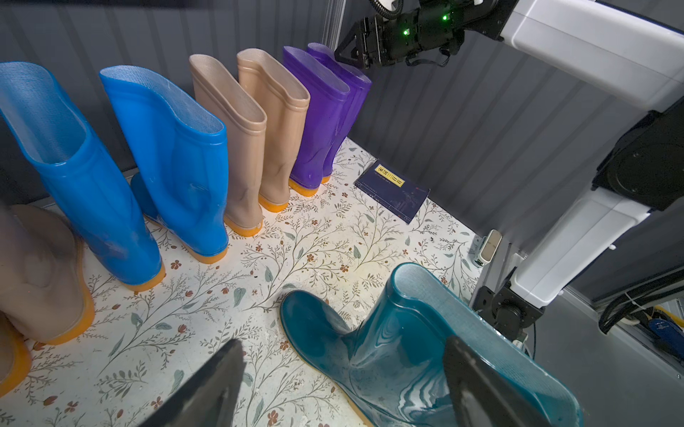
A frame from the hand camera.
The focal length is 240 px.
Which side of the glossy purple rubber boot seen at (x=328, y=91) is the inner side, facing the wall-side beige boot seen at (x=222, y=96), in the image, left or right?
left
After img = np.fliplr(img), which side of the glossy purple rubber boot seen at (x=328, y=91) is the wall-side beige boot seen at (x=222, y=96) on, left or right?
right
